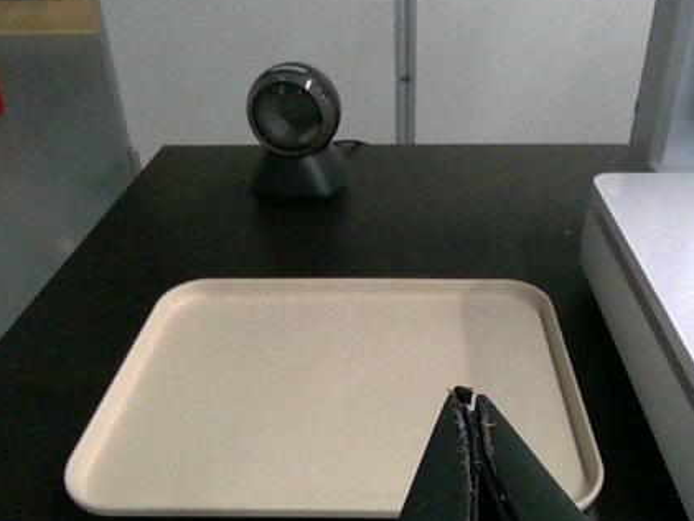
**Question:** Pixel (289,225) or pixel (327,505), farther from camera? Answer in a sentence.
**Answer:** Looking at pixel (289,225) and pixel (327,505), the one further back is pixel (289,225).

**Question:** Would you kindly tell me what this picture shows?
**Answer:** The picture shows a gripper's dark fingertips over an empty beige tray on a black table, with a round-headed device behind it and a white box-like object to the right.

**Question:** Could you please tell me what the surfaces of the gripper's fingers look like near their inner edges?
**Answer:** They look worn and frayed, with rough, lighter brownish patches along the inner edges.

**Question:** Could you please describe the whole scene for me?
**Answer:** An empty beige tray with rounded corners lies on a black tabletop, with the dark tips of a gripper reaching in from the bottom edge. Behind the tray stands a dark, round-headed device on a base, and a white box-like object is on the right. Pale panels with a vertical metal strip between them form the background.

